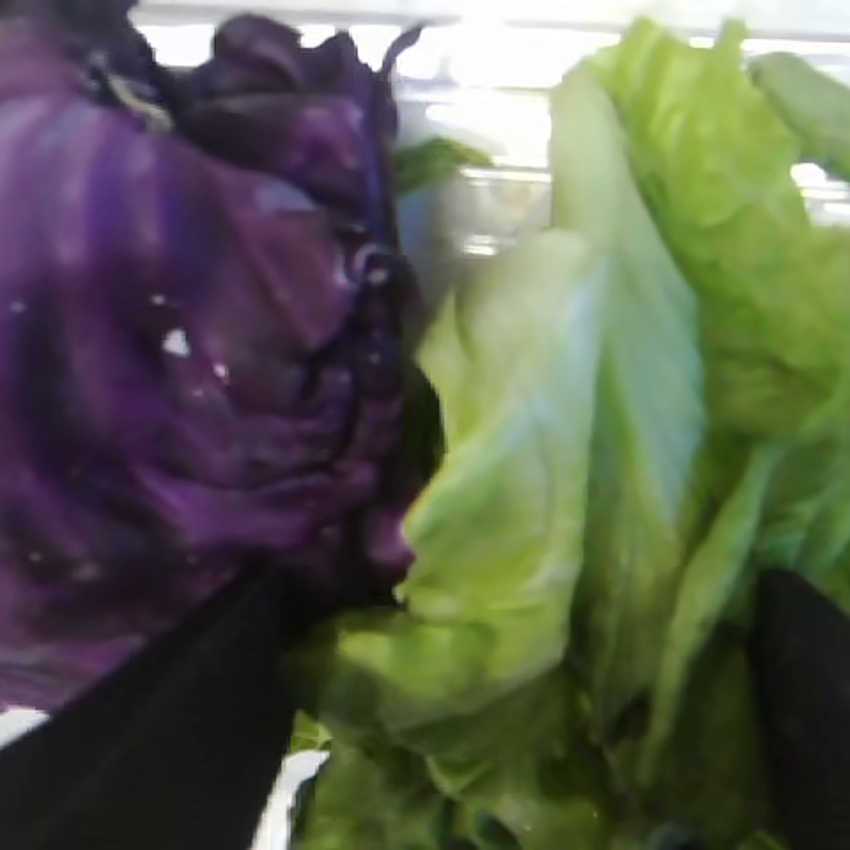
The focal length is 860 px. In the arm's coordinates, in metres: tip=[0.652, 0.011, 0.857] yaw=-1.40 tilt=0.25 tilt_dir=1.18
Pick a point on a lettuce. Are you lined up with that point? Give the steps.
Lettuce: at (659, 459)
Spot straight below the gripper: (520, 637)
Offset right in the picture ≈ 0.018 m
Offset up in the picture ≈ 0.030 m
Picture right, in the arm's axes = (cos(yaw), sin(yaw)) = (cos(-1.40), sin(-1.40)) = (0.170, -0.985)
Picture up, in the arm's axes = (-sin(yaw), cos(yaw)) = (0.985, 0.170)
Move = offset right · picture right + offset up · picture up = 0.018 · (0.170, -0.985) + 0.030 · (0.985, 0.170) = (0.033, -0.013) m
Target = tip + move = (0.652, 0.011) + (0.033, -0.013) = (0.685, -0.002) m
Length of the move = √(0.033² + (-0.013)²) = 0.035 m
Lined up (within 0.02 m)? 0.035 ≥ 0.02, so no
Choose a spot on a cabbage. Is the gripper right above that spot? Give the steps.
Cabbage: at (147, 355)
Spot straight below the gripper: (520, 637)
Offset right in the picture ≈ -0.036 m
Offset up in the picture ≈ 0.042 m
Picture right, in the arm's axes = (cos(yaw), sin(yaw)) = (cos(-1.40), sin(-1.40)) = (0.170, -0.985)
Picture up, in the arm's axes = (-sin(yaw), cos(yaw)) = (0.985, 0.170)
Move = offset right · picture right + offset up · picture up = -0.036 · (0.170, -0.985) + 0.042 · (0.985, 0.170) = (0.035, 0.043) m
Target = tip + move = (0.652, 0.011) + (0.035, 0.043) = (0.687, 0.054) m
Length of the move = √(0.035² + 0.043²) = 0.055 m
Lined up (within 0.02 m)? 0.055 ≥ 0.02, so no
